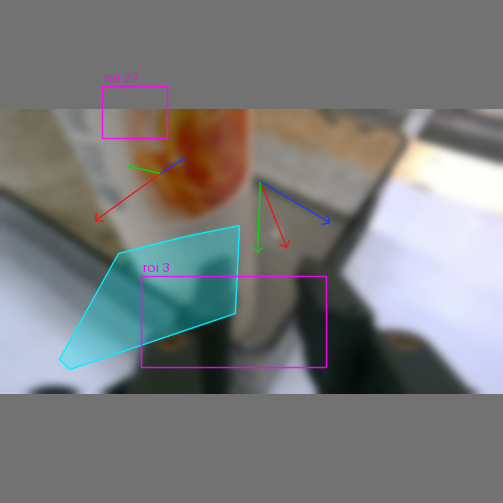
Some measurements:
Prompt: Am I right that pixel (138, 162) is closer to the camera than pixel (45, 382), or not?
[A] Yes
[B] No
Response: A

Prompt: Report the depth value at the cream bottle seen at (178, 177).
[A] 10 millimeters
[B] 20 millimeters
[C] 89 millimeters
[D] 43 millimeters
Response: C

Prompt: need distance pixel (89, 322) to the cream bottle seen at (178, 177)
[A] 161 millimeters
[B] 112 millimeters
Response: A

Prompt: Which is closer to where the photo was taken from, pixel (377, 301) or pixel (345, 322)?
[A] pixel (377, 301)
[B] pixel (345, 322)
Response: B

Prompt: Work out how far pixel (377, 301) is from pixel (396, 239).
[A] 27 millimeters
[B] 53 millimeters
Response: B

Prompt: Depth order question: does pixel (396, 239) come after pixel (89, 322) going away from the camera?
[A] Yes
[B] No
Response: A

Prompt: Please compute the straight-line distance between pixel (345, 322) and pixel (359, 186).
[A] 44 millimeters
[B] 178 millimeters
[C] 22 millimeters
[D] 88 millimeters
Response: B

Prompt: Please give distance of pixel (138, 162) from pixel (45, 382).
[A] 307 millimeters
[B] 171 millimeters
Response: B

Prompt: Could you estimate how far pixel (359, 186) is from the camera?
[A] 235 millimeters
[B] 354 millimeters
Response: A

